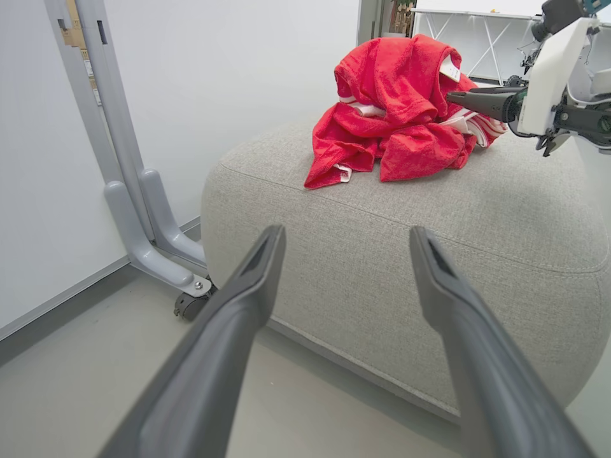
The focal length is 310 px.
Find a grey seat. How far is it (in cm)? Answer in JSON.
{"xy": [506, 208], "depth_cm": 33.2}
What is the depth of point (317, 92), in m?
1.10
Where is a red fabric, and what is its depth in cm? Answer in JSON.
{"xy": [387, 72], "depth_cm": 36.1}
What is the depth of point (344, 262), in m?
0.36
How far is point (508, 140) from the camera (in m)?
0.48
